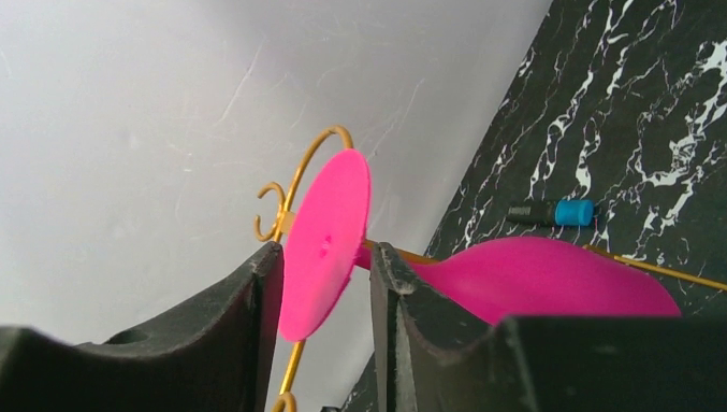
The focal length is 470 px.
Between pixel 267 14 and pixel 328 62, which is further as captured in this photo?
pixel 328 62

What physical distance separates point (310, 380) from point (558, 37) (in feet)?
1.980

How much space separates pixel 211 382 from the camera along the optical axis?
0.069m

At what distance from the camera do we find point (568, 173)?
1.676 feet

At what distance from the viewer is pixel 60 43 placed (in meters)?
0.459

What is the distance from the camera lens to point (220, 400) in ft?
0.245

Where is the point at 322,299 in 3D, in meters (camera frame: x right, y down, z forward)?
(-0.014, 0.032, 0.161)

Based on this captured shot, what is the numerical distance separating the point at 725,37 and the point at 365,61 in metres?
0.360

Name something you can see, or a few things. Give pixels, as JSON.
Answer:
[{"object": "rack", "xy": [314, 140]}, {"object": "pink wine glass", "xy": [326, 233]}]

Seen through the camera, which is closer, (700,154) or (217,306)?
(217,306)

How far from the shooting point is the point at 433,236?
67.3 cm

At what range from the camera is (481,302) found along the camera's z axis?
151mm

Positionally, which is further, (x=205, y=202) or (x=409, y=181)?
(x=409, y=181)

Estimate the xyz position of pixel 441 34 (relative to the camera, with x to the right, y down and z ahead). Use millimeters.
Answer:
(101, -222, 603)

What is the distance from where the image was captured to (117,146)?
0.512 m

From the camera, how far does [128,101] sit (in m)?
0.500

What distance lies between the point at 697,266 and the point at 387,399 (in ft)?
1.265

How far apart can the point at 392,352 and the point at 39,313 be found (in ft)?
2.028
